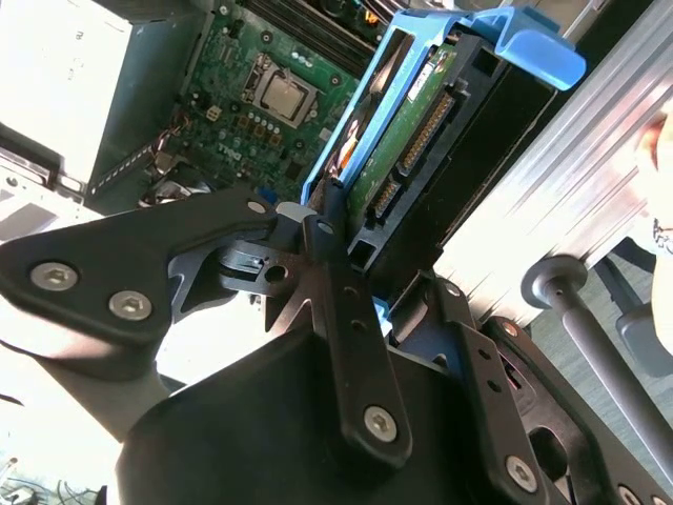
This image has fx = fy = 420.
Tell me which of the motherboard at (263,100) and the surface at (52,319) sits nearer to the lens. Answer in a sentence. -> Looking at the motherboard at (263,100) and the surface at (52,319), what sits nearer the lens is the surface at (52,319).
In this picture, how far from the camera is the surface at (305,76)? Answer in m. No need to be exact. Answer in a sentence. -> From the lens, the surface at (305,76) is about 0.40 metres away.
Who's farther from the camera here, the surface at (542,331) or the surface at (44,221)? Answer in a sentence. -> Seen from the camera, of the surface at (542,331) and the surface at (44,221) the further one is the surface at (542,331).
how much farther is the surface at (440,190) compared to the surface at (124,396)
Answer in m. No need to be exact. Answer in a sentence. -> Taking the surface at (124,396) as the reference, the surface at (440,190) is farther away by 0.06 metres.
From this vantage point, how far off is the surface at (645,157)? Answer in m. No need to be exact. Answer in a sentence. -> The scene depth at the surface at (645,157) is 0.42 metres.
